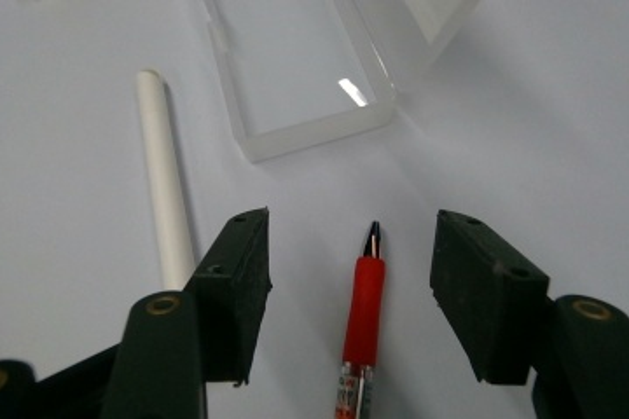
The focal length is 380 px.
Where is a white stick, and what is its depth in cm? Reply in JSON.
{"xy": [168, 208], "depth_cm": 16.2}
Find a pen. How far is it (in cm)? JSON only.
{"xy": [362, 334], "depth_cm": 13.7}
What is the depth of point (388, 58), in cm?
18.5
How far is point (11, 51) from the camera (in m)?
0.217
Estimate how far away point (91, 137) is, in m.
0.189
